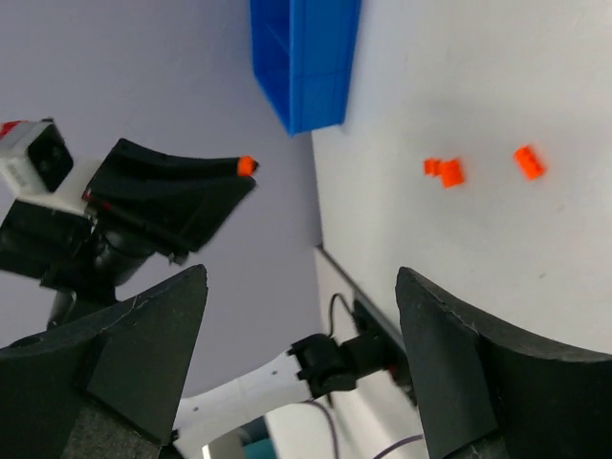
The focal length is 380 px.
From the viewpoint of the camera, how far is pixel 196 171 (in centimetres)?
30.3

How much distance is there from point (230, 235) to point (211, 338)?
259 millimetres

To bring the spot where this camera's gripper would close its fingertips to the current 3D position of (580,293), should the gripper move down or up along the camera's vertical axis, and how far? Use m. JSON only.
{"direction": "down", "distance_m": 0.028}

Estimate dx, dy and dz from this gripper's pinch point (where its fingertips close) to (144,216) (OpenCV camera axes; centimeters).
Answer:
(-12.6, -2.7, 14.1)

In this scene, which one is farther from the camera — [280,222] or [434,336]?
[280,222]

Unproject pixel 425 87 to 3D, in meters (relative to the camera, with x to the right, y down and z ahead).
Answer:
(0.109, -0.137, 0.366)

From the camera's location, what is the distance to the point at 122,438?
0.087 metres

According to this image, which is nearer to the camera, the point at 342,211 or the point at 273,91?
the point at 273,91

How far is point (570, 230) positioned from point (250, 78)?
1.845 feet

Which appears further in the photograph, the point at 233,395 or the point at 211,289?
the point at 211,289

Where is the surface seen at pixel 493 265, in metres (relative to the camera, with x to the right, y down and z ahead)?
(0.164, 0.034, 0.340)

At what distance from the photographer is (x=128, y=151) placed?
305mm

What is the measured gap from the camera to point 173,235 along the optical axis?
30.2 centimetres

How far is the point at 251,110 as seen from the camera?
68.4 centimetres

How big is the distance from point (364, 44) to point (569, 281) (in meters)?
0.337

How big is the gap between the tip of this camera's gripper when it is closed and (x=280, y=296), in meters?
0.749

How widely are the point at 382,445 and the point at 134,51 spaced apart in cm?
87.6

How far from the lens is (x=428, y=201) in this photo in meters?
0.409

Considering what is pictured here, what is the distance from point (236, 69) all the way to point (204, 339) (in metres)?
0.580

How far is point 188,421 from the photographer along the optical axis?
50.9 cm

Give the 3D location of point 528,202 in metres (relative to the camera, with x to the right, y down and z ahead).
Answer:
(0.165, -0.019, 0.287)

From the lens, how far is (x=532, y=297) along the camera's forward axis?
0.307m

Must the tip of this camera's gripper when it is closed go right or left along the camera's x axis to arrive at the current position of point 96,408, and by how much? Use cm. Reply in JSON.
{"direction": "left", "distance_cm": 3.9}

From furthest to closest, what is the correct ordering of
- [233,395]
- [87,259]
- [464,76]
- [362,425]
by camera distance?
[362,425] → [233,395] → [87,259] → [464,76]

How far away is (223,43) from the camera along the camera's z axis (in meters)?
0.624

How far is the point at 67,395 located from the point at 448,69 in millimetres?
353

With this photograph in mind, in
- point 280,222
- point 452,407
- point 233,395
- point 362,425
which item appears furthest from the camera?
point 362,425
